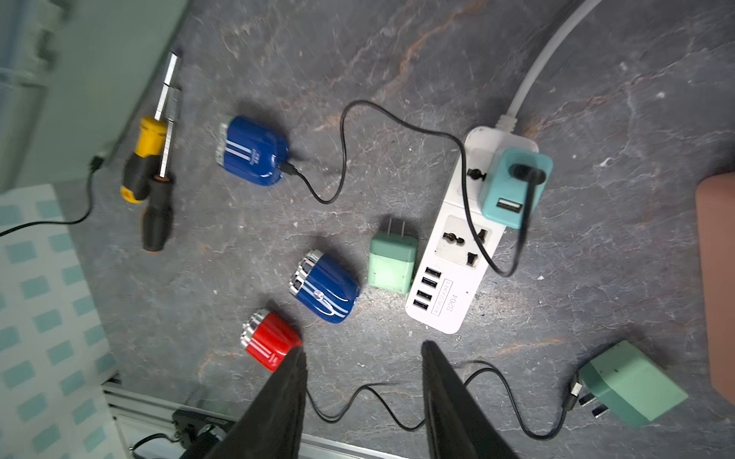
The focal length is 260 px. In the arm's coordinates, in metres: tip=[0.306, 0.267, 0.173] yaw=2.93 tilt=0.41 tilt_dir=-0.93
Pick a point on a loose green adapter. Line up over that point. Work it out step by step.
Loose green adapter: pixel (391, 258)
Spot straight below the gripper: (413, 253)
Error right in the picture ≈ -0.019 m
Error up in the picture ≈ -0.007 m
Picture right, in the arm's axes = (cos(yaw), sin(yaw)) = (cos(2.93), sin(2.93)) = (-0.978, 0.210)
Picture up, in the arm's axes = (-sin(yaw), cos(yaw)) = (-0.210, -0.978)
Move = error right × picture right + error up × picture up = -0.019 × (-0.978, 0.210) + (-0.007) × (-0.210, -0.978) = (0.020, 0.003) m
Goal = tip + move = (0.306, 0.267) + (0.020, 0.003) = (0.326, 0.270) m
Distance to move = √(0.020² + 0.003²) = 0.02022 m
Already lined up (within 0.02 m)? 0.02022 ≥ 0.02, so no
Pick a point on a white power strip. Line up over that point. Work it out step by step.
White power strip: pixel (458, 254)
Spot straight below the gripper: (413, 253)
Error right in the picture ≈ 0.036 m
Error up in the picture ≈ 0.003 m
Picture right, in the arm's axes = (cos(yaw), sin(yaw)) = (cos(2.93), sin(2.93)) = (-0.978, 0.210)
Picture up, in the arm's axes = (-sin(yaw), cos(yaw)) = (-0.210, -0.978)
Move = error right × picture right + error up × picture up = 0.036 × (-0.978, 0.210) + 0.003 × (-0.210, -0.978) = (-0.036, 0.005) m
Goal = tip + move = (0.306, 0.267) + (-0.036, 0.005) = (0.270, 0.272) m
Distance to move = √((-0.036)² + 0.005²) = 0.036 m
Already lined up (within 0.02 m)? 0.036 ≥ 0.02, so no
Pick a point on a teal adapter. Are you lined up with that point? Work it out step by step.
Teal adapter: pixel (517, 186)
Spot straight below the gripper: (413, 253)
Error right in the picture ≈ 0.062 m
Error up in the picture ≈ 0.058 m
Picture right, in the arm's axes = (cos(yaw), sin(yaw)) = (cos(2.93), sin(2.93)) = (-0.978, 0.210)
Picture up, in the arm's axes = (-sin(yaw), cos(yaw)) = (-0.210, -0.978)
Move = error right × picture right + error up × picture up = 0.062 × (-0.978, 0.210) + 0.058 × (-0.210, -0.978) = (-0.073, -0.044) m
Goal = tip + move = (0.306, 0.267) + (-0.073, -0.044) = (0.233, 0.223) m
Distance to move = √((-0.073)² + (-0.044)²) = 0.085 m
Lined up (within 0.02 m)? 0.085 ≥ 0.02, so no
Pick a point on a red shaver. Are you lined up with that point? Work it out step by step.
Red shaver: pixel (270, 339)
Spot straight below the gripper: (413, 253)
Error right in the picture ≈ -0.159 m
Error up in the picture ≈ -0.116 m
Picture right, in the arm's axes = (cos(yaw), sin(yaw)) = (cos(2.93), sin(2.93)) = (-0.978, 0.210)
Picture up, in the arm's axes = (-sin(yaw), cos(yaw)) = (-0.210, -0.978)
Move = error right × picture right + error up × picture up = -0.159 × (-0.978, 0.210) + (-0.116) × (-0.210, -0.978) = (0.180, 0.080) m
Goal = tip + move = (0.306, 0.267) + (0.180, 0.080) = (0.486, 0.347) m
Distance to move = √(0.180² + 0.080²) = 0.197 m
Lined up (within 0.02 m)? 0.197 ≥ 0.02, so no
